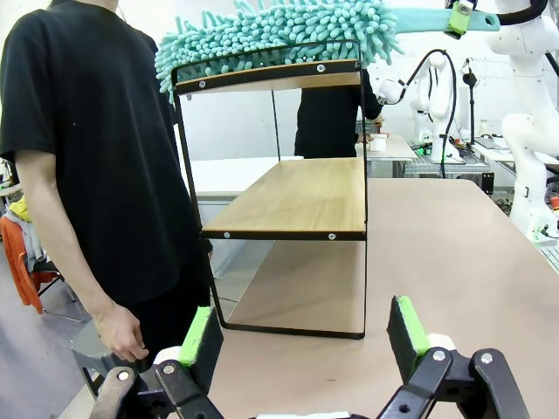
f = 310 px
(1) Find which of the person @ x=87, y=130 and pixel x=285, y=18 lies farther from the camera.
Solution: the person @ x=87, y=130
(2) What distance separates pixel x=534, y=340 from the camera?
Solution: 32.0 centimeters
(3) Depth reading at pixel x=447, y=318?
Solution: 40.5 centimeters
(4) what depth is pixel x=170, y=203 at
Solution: 62.9 centimeters
